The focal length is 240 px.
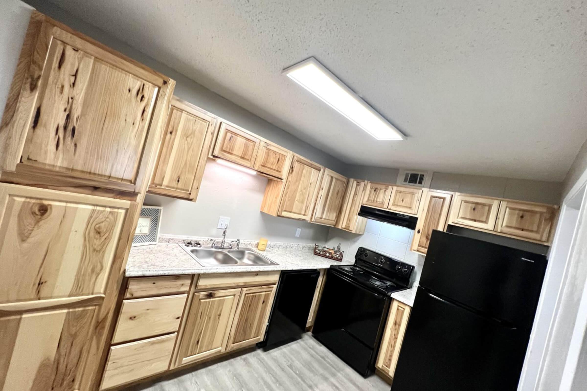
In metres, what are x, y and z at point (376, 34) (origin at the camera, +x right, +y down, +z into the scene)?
(0.35, -0.69, 1.01)

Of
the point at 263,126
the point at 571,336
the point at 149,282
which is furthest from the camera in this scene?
the point at 263,126

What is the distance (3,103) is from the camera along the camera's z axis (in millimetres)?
1025

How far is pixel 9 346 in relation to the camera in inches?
45.9

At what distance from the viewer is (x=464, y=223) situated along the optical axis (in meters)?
2.44

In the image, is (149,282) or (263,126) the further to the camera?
(263,126)

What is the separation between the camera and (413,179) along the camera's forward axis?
121 inches

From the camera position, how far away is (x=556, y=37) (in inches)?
31.8

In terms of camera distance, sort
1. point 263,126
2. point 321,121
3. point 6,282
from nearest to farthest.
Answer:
1. point 6,282
2. point 321,121
3. point 263,126

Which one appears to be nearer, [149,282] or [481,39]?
[481,39]

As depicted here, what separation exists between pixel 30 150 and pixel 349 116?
1.87 m

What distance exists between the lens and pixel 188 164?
1962mm

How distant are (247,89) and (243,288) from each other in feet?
5.75

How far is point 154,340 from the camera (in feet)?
5.67

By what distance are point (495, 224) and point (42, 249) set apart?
3.39 metres

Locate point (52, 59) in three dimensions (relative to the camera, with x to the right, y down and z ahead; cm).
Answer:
(-112, -63, 109)

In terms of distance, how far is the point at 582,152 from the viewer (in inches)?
56.4

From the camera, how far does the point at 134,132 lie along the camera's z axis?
138 cm

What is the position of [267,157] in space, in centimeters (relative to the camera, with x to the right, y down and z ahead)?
(-28, -40, 248)

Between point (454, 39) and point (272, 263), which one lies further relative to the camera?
point (272, 263)

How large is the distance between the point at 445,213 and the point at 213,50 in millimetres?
2651

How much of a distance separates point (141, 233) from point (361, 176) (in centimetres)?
292

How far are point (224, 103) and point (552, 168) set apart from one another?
290cm
